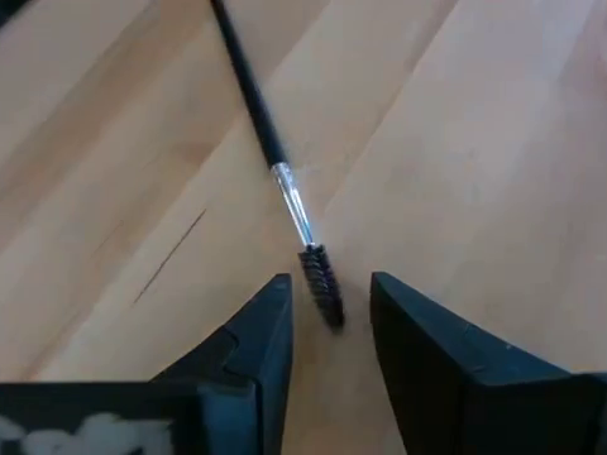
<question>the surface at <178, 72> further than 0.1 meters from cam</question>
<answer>Yes</answer>
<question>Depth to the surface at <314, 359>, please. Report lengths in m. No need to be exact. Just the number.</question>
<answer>0.11</answer>
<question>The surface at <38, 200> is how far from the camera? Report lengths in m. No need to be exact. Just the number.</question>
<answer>0.15</answer>
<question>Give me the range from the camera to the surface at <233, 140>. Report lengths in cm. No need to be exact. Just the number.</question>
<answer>15</answer>
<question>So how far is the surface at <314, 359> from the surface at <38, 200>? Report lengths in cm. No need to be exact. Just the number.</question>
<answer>12</answer>
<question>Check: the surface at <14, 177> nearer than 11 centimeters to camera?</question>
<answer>No</answer>
